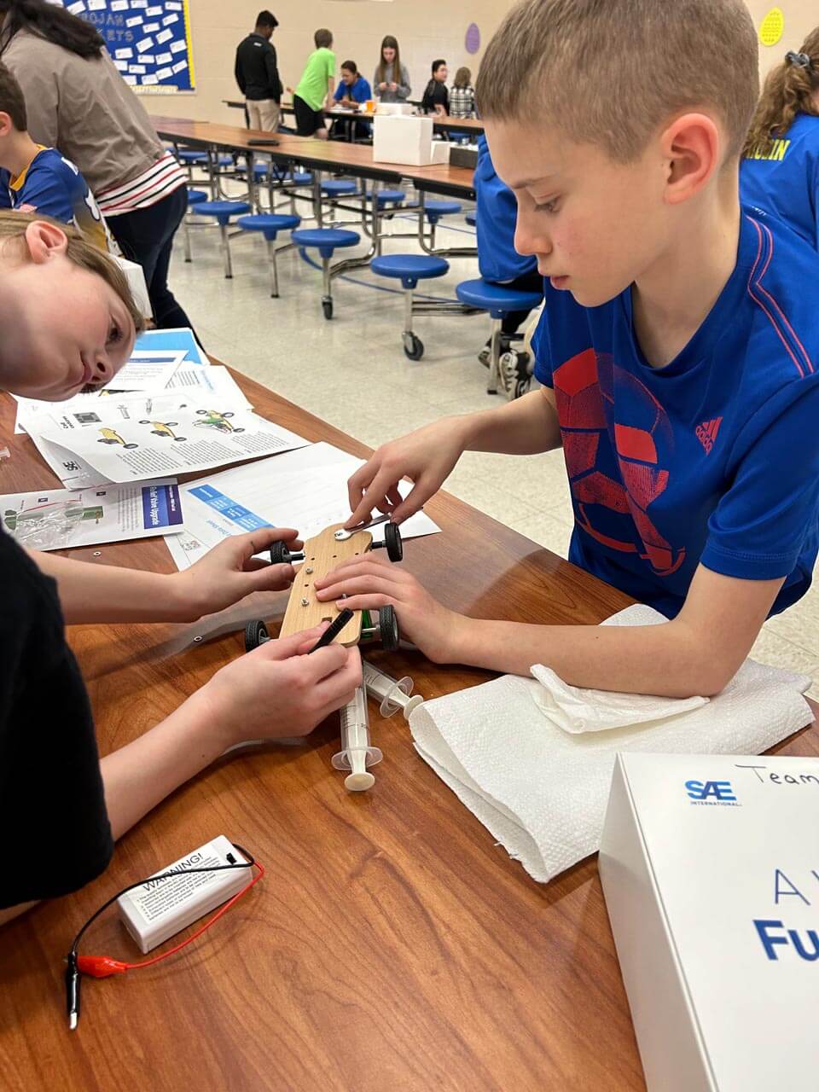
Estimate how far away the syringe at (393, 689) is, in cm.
74.7
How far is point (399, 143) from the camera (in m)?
4.160
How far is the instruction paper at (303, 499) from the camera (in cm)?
109.9
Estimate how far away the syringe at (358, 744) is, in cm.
67.1
